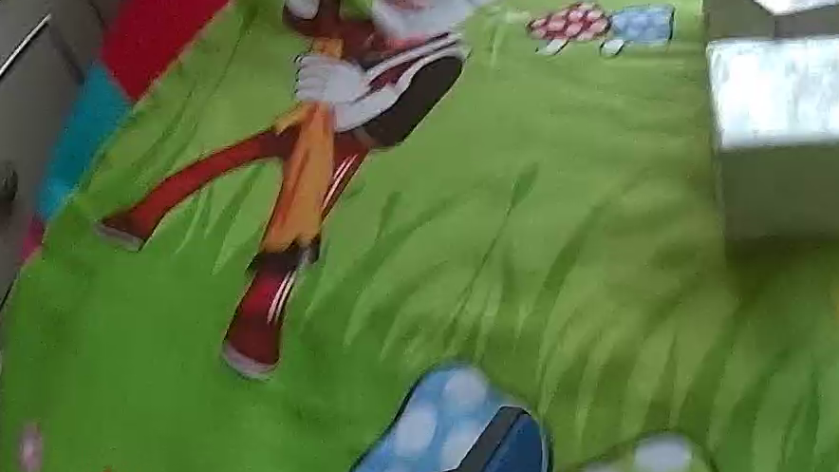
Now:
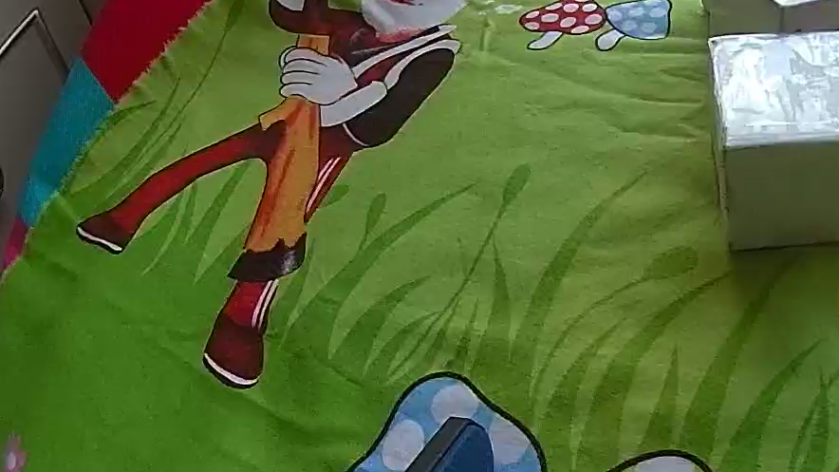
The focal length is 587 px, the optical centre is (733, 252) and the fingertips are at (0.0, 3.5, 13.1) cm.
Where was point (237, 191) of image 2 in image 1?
[254, 190]
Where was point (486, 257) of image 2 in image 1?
[495, 253]
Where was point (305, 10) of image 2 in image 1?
[317, 16]
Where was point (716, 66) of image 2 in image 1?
[713, 71]
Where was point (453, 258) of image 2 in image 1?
[464, 253]
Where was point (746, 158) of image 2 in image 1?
[739, 159]
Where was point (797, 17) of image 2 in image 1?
[791, 24]
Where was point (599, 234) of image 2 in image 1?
[603, 230]
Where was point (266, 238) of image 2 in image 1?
[283, 235]
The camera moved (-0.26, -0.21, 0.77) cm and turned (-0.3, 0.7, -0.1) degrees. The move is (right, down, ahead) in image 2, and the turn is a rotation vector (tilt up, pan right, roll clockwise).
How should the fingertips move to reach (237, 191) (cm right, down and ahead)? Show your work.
Match in image 1: (254, 190)
Lens distortion: too large to triangulate
Estimated depth ≈ 15.1 cm
Right of the camera ≈ -17.5 cm
Down from the camera ≈ -2.2 cm
From the fingertips = (right, down, depth) − fingertips = (-17.5, -2.2, 15.1) − (0.0, 3.5, 13.1) = (-17.5, -5.7, 2.0) cm
If I closed now, would that point be between the fingertips? no
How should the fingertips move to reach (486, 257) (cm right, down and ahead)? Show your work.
Match in image 1: (495, 253)
Lens distortion: small
Without the rotation = (495, 253) rotated by (0.3, -0.7, 0.1) degrees = (487, 249)
Shift in y = 249 − 257 = -8 px, too small to triangulate
Estimated depth ≈ 14.5 cm
Right of the camera ≈ -6.5 cm
Down from the camera ≈ 0.2 cm
From the fingertips = (right, down, depth) − fingertips = (-6.5, 0.2, 14.5) − (0.0, 3.5, 13.1) = (-6.5, -3.3, 1.4) cm
If I closed now, would that point be between the fingertips? no
